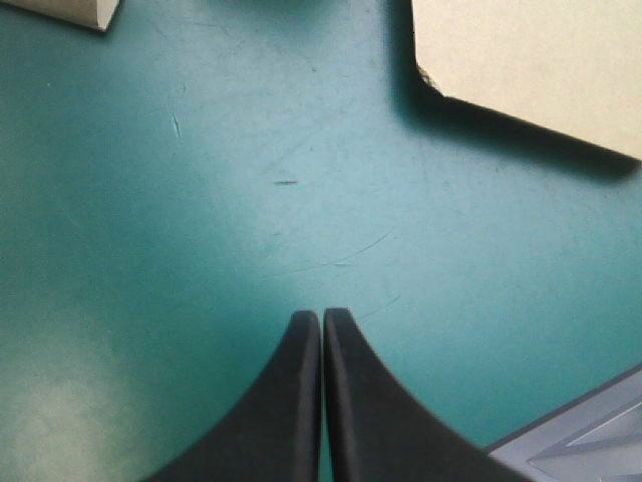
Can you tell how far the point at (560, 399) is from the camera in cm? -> The camera is 20.0 centimetres from the point at (560, 399).
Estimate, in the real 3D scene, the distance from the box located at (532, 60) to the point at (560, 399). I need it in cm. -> 14.4 centimetres
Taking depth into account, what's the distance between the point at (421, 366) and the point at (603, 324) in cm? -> Looks like 7.9 centimetres.
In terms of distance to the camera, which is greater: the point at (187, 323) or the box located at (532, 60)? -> Looks like the box located at (532, 60).
